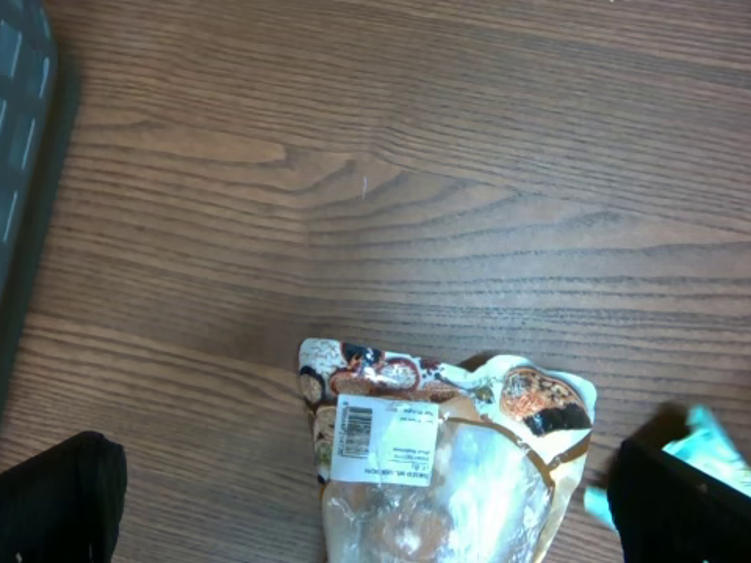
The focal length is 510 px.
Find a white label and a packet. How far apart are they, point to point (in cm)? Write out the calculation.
White label: pixel (384, 429), depth: about 24.0 cm
Packet: pixel (449, 444), depth: about 24.9 cm
Gap in the image plane: about 3.4 cm
Depth gap = 24.9 - 24.0 = 0.9 cm
Distance = sqrt(gap in the image plane^2 + depth gap^2) = sqrt(3.4^2 + 0.9^2) = 3.5 cm
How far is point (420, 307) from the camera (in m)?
0.275
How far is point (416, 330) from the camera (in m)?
0.274
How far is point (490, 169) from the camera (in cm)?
27.8
